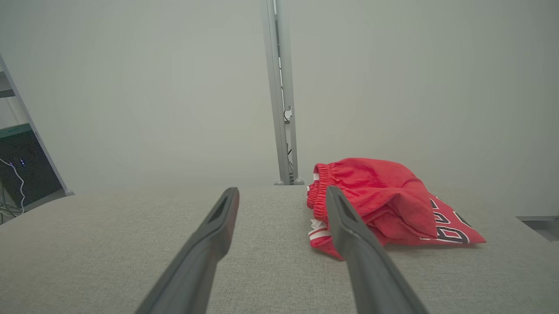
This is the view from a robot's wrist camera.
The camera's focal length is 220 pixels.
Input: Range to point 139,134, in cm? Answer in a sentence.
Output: The camera sees point 139,134 at a depth of 78.3 centimeters.
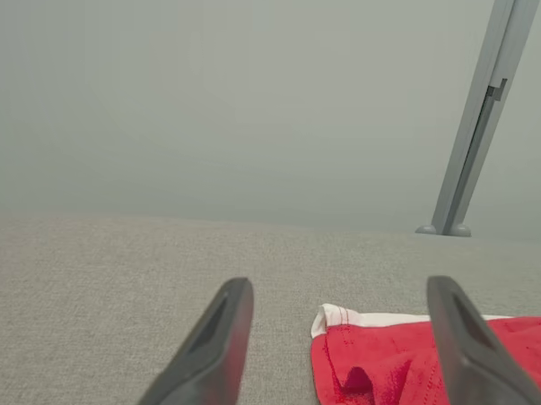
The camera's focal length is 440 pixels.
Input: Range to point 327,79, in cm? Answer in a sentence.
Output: The camera sees point 327,79 at a depth of 67.1 centimeters.
